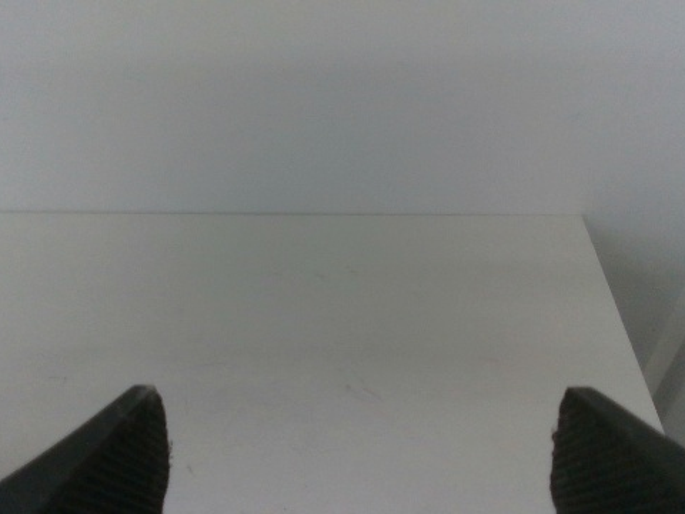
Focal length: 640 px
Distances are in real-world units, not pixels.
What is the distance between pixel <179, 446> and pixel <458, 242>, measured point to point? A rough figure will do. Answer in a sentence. It comes to 327 millimeters.
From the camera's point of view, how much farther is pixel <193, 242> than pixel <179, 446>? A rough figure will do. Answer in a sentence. It's 173 millimeters deeper.
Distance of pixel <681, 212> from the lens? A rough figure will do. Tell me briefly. Somewhere near 673 millimeters.
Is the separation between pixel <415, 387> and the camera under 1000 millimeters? Yep
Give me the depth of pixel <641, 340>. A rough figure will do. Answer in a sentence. I'd say 803 millimeters.
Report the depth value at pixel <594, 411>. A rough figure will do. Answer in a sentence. It's roughly 105 millimeters from the lens.
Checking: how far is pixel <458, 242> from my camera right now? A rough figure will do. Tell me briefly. Roughly 637 millimeters.
